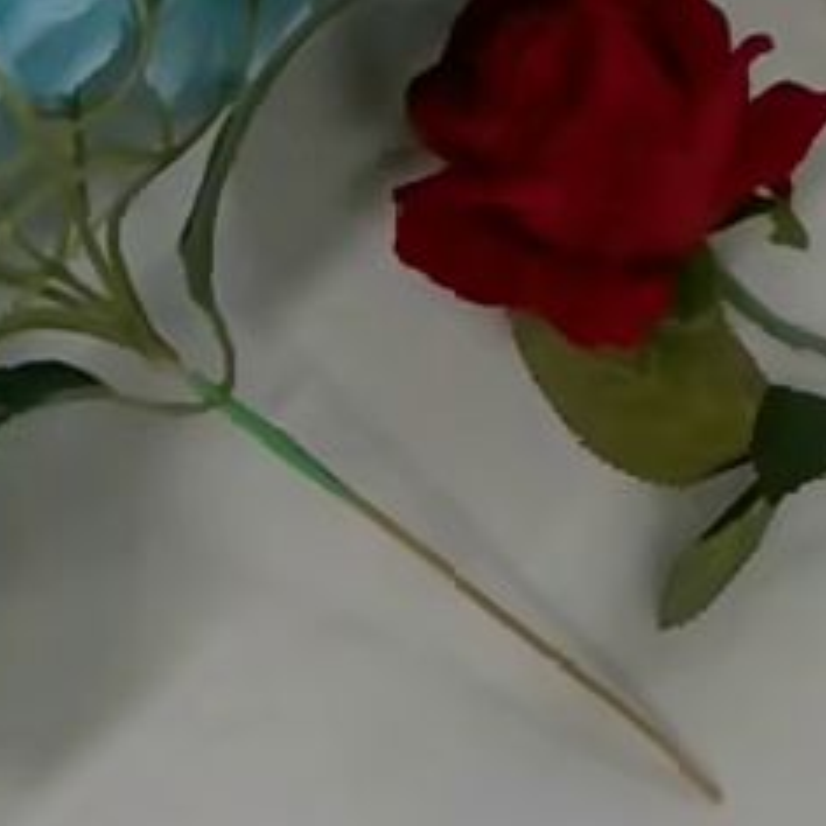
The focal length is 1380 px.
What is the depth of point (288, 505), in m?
0.302
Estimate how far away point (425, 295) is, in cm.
31.3
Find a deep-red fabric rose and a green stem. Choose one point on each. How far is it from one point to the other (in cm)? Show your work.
Deep-red fabric rose: pixel (589, 120), depth ≈ 25.7 cm
Green stem: pixel (239, 414), depth ≈ 26.7 cm
Gap across the image ≈ 8.9 cm
Depth gap = 26.7 − 25.7 = 1.0 cm
Distance = √(gap across the image² + depth gap²) = √(8.9² + 1.0²) = 9.0 cm
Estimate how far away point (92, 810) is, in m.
0.288
